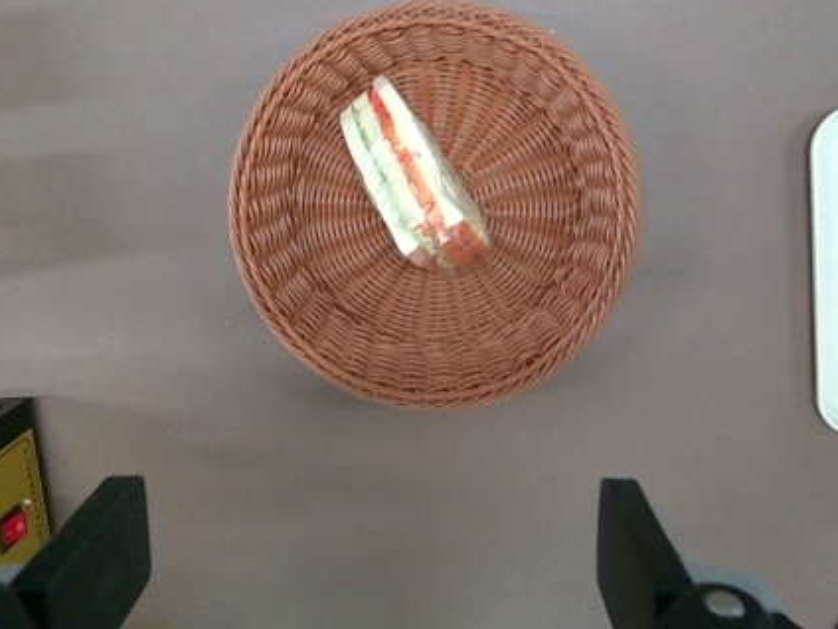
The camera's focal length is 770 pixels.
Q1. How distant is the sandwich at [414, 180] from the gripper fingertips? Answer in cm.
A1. Around 34.0 centimeters.

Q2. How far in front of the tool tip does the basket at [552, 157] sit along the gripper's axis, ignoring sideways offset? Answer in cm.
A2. Around 42.9 centimeters.

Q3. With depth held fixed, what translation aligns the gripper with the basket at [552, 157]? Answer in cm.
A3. Right: 10.2 centimeters; up: 4.7 centimeters.

